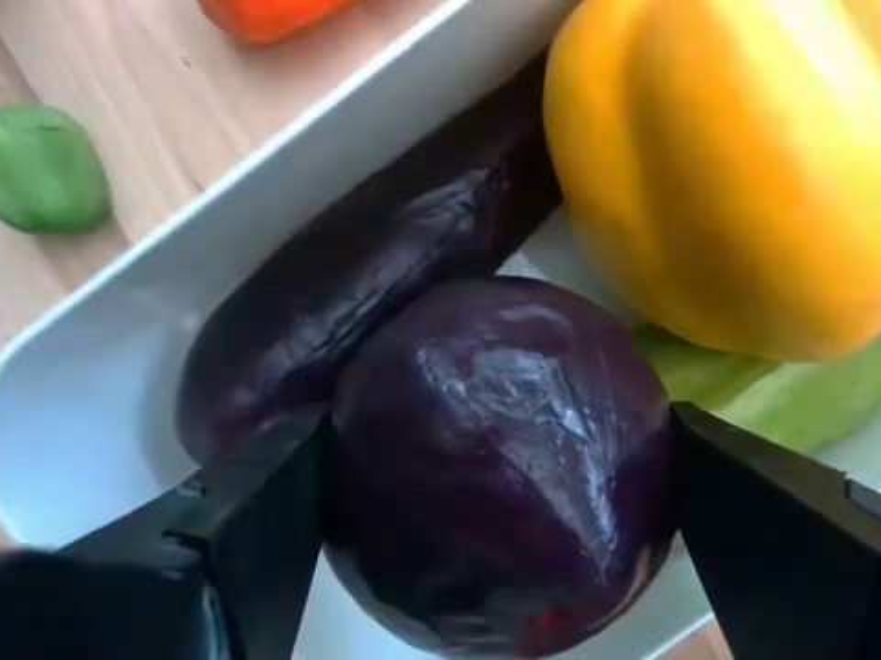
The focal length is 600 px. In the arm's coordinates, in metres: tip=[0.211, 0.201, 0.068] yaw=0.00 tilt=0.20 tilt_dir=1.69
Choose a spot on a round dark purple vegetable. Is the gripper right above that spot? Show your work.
Round dark purple vegetable: at (500, 457)
Spot straight below the gripper: (513, 433)
Offset right in the image ≈ -0.004 m
Offset up in the image ≈ 0.005 m, ignoring height (the point only appears below the landing spot because of the viewpoint)
Image right, in the arm's axes = (cos(yaw), sin(yaw)) = (cos(0.00), sin(0.00)) = (1.000, 0.000)
Image up, in the arm's axes = (-sin(yaw), cos(yaw)) = (0.000, 1.000)
Move = offset right × image right + offset up × image up = -0.004 × (1.000, 0.000) + 0.005 × (0.000, 1.000) = (-0.004, 0.005) m
Goal = tip + move = (0.211, 0.201) + (-0.004, 0.005) = (0.207, 0.206) m
Distance to move = √((-0.004)² + 0.005²) = 0.006 m
Lined up (within 0.02 m)? 0.006 < 0.02, so yes
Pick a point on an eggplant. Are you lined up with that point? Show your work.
Eggplant: at (334, 275)
Spot straight below the gripper: (513, 433)
Offset right in the image ≈ -0.039 m
Offset up in the image ≈ 0.026 m
Image right, in the arm's axes = (cos(yaw), sin(yaw)) = (cos(0.00), sin(0.00)) = (1.000, 0.000)
Image up, in the arm's axes = (-sin(yaw), cos(yaw)) = (0.000, 1.000)
Move = offset right × image right + offset up × image up = -0.039 × (1.000, 0.000) + 0.026 × (0.000, 1.000) = (-0.039, 0.026) m
Goal = tip + move = (0.211, 0.201) + (-0.039, 0.026) = (0.172, 0.227) m
Distance to move = √((-0.039)² + 0.026²) = 0.047 m
Lined up (within 0.02 m)? 0.047 ≥ 0.02, so no
